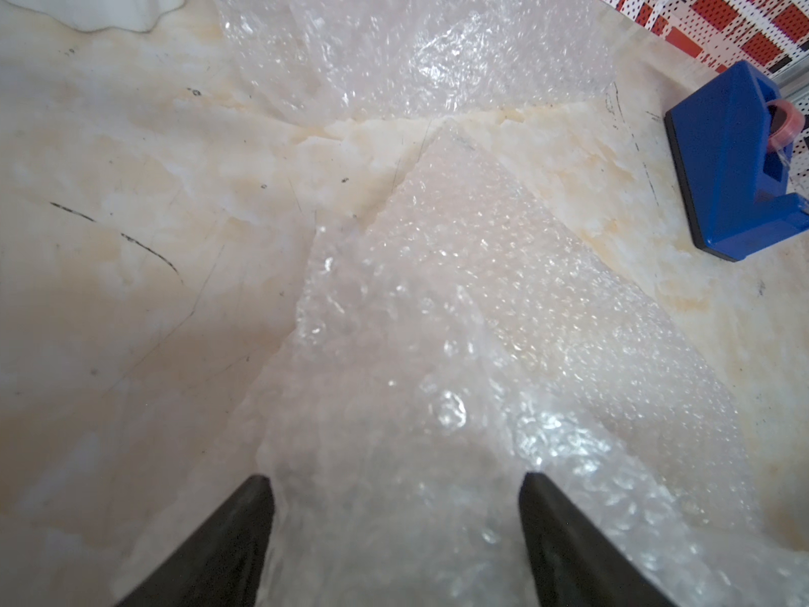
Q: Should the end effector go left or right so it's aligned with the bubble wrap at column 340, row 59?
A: left
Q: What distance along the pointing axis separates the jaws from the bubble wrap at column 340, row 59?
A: about 9.8 cm
